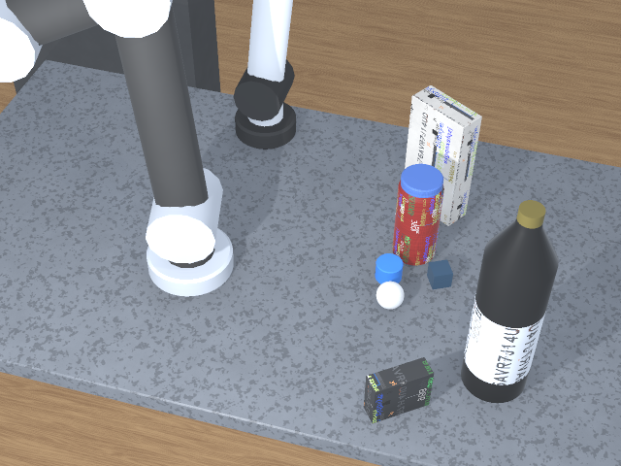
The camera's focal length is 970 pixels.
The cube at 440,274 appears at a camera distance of 1.39 m.
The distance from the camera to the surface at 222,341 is 1.34 m.
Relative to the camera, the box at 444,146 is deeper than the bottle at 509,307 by 0.28 m.
